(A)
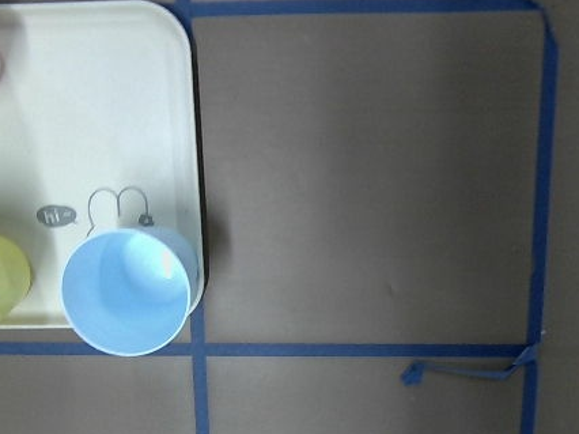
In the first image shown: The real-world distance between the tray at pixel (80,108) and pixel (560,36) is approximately 32 centimeters.
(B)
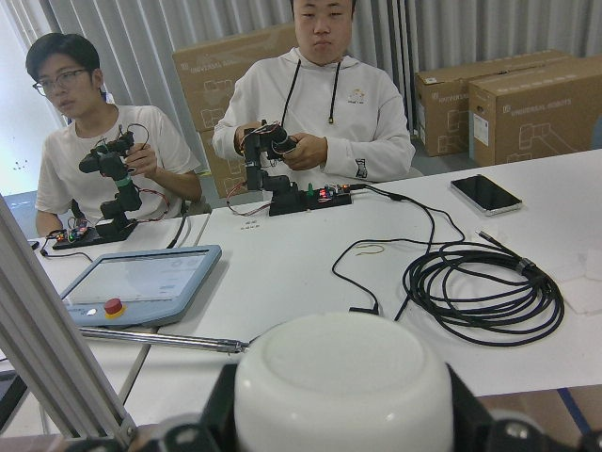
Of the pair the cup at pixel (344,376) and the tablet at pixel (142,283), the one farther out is the tablet.
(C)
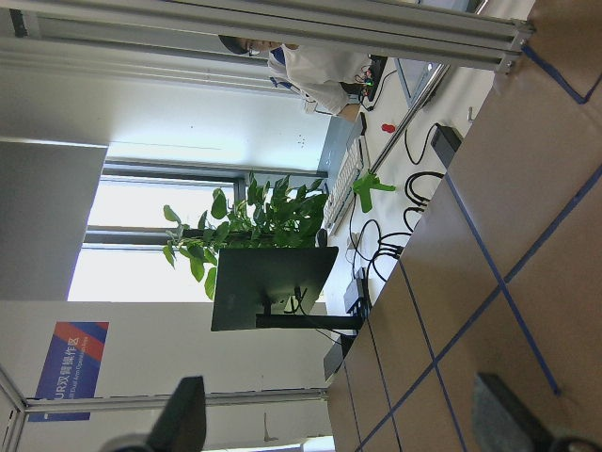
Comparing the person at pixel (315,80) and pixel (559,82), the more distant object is the person at pixel (315,80).
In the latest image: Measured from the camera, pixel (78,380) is 246 centimeters away.
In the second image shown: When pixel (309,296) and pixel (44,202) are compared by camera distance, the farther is pixel (44,202).
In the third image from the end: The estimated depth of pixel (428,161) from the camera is 43 centimeters.
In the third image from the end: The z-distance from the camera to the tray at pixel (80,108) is 43 centimeters.
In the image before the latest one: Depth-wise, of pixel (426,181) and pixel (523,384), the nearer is pixel (523,384).
